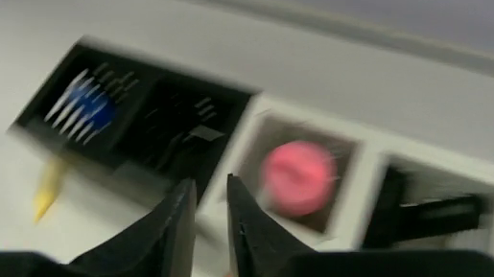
To line the gripper up with the yellow highlighter at (x=55, y=171), it needs to move 19.0 centimetres to the left.
To be level with the yellow highlighter at (x=55, y=171), the gripper must still advance 17.0 centimetres.
